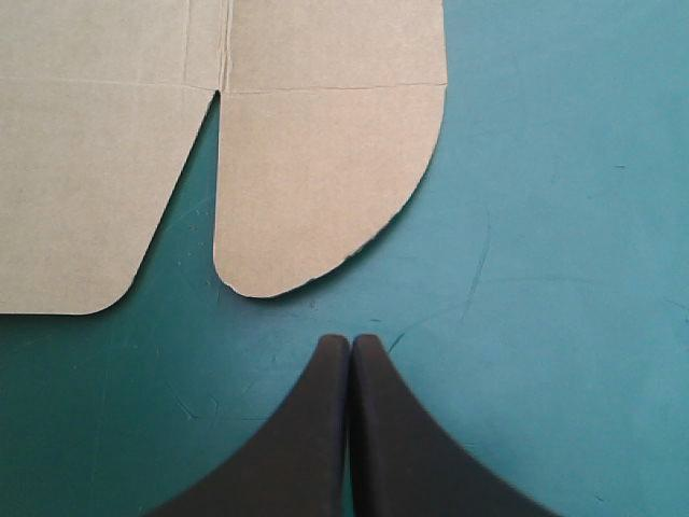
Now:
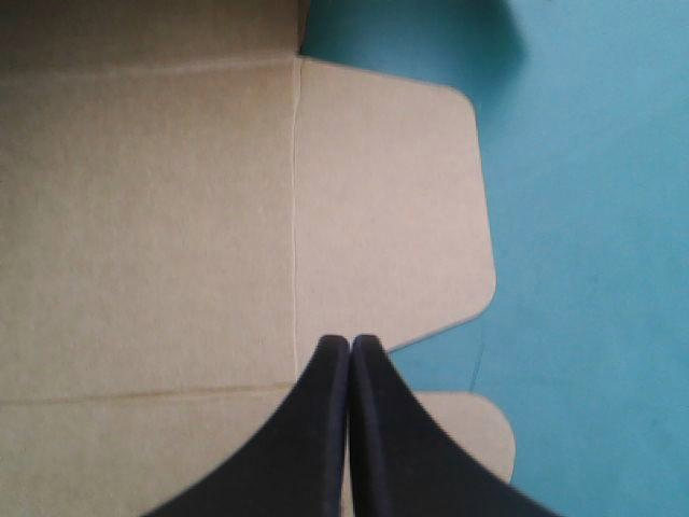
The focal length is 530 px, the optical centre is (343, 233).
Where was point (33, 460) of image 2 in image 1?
out of view
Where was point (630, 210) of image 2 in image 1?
[664, 88]
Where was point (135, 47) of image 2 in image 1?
out of view
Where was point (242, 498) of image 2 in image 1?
on the gripper
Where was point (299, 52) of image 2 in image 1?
out of view
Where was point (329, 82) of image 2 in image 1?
out of view
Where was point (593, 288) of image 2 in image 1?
[618, 177]
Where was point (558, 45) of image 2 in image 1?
out of view
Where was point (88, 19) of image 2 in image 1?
out of view
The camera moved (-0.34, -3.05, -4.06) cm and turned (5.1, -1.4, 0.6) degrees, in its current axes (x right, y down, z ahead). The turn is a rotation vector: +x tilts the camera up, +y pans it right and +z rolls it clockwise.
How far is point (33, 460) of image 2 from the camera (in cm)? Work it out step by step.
Match in image 1: out of view, so can't triangulate
Depth by eye ~ 24.4 cm
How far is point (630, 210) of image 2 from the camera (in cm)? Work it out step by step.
Match in image 1: (664, 88)
Lens distortion: small
Corrected for the turn = (664, 88) rotated by (-5.1, 1.4, -0.6) degrees = (674, 132)
Parallax in y = 132 - 210 = -78 px
Pixels from centre = 132 - 233 = -101 px
Depth = (focal length * move down - pixels from centre * move ahead) / parallax = (530 * (-3.05) - (-101) * (-4.06)) / (-78) = (-1616.5 - 410.06) / (-78) = -2026.56 / (-78) = 26.0 cm
